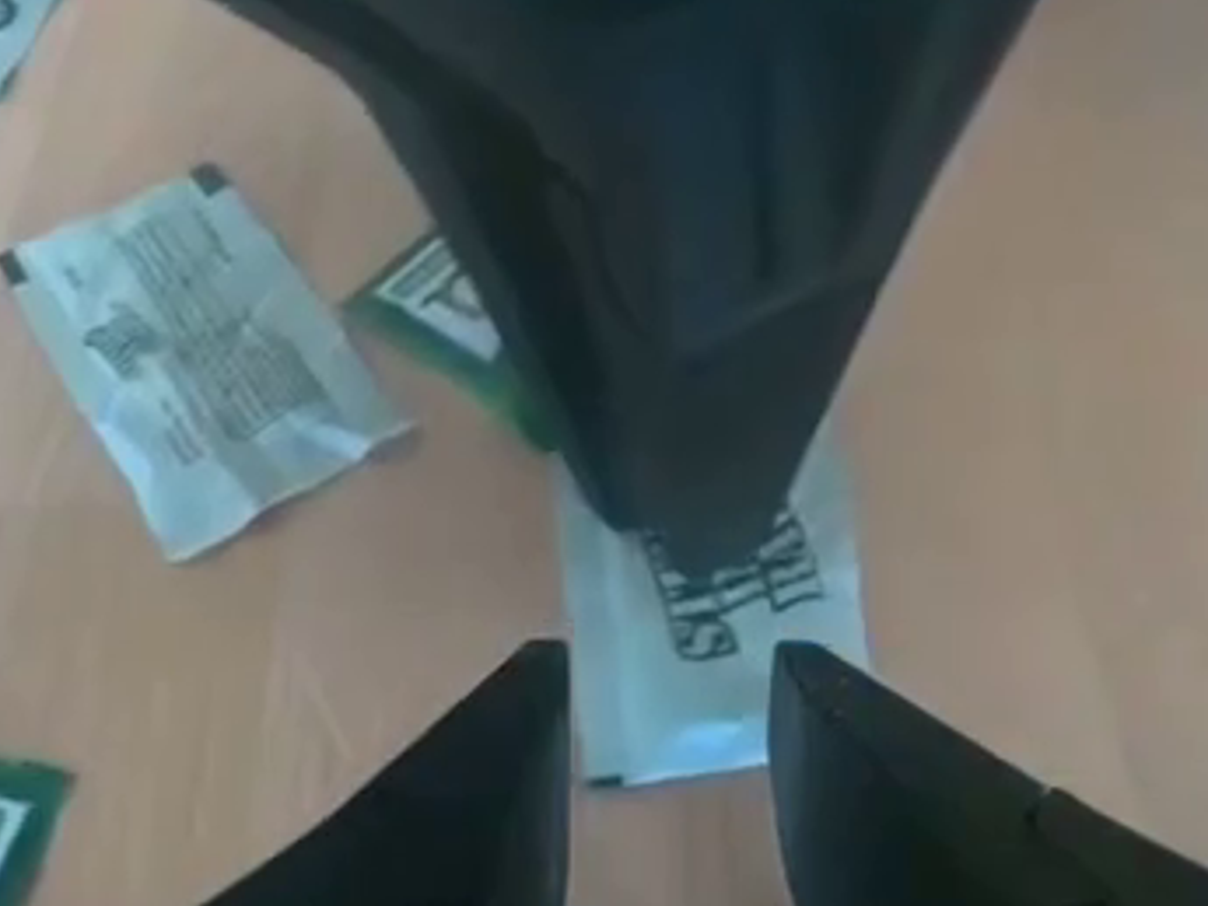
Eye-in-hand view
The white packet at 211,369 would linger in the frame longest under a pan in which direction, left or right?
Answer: left
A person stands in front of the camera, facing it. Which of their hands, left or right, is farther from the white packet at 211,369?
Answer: left
